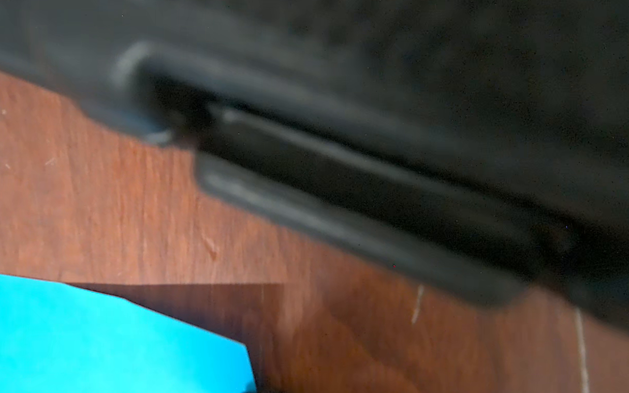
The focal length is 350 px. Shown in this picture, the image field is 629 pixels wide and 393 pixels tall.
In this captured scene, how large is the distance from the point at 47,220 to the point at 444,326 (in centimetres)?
11.8

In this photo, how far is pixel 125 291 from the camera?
98 millimetres

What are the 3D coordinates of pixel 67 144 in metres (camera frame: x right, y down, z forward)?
(-0.074, -0.015, 0.095)

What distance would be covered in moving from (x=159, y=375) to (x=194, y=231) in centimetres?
4.5

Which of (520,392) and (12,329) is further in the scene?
(12,329)

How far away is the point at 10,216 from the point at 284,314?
9.7 cm

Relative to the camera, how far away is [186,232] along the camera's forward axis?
9.2cm

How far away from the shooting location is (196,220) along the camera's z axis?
0.300ft

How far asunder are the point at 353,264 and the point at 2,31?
7.9 centimetres

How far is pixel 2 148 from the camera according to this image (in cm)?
9.9

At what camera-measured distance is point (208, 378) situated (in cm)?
9.5

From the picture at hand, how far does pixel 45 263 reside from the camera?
0.335ft

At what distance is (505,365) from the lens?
85 millimetres

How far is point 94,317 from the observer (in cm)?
9.9

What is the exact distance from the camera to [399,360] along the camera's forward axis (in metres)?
0.088

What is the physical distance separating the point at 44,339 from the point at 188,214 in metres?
0.071

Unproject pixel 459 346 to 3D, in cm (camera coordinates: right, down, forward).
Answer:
(3.3, 3.3, 8.6)

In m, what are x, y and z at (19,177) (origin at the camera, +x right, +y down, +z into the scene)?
(-0.095, -0.006, 0.100)

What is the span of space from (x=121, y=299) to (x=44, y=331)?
1.38 inches
